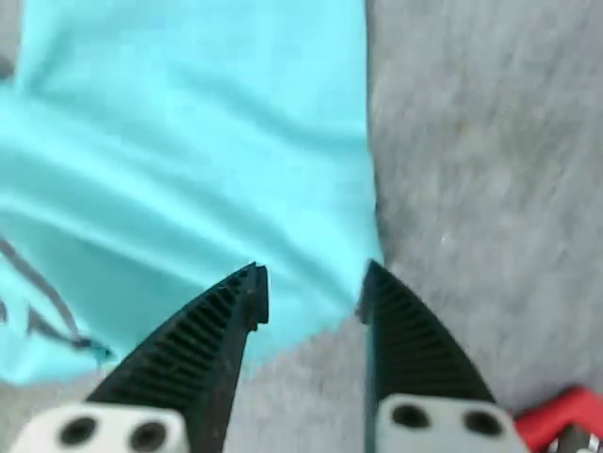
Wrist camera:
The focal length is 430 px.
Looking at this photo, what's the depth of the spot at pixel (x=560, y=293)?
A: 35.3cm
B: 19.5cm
B
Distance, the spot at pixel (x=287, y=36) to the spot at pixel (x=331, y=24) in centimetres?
1.5cm
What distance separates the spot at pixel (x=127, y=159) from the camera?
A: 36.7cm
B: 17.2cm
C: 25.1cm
B
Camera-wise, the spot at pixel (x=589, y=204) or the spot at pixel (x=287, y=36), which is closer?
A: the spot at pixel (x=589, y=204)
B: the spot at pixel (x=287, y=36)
B
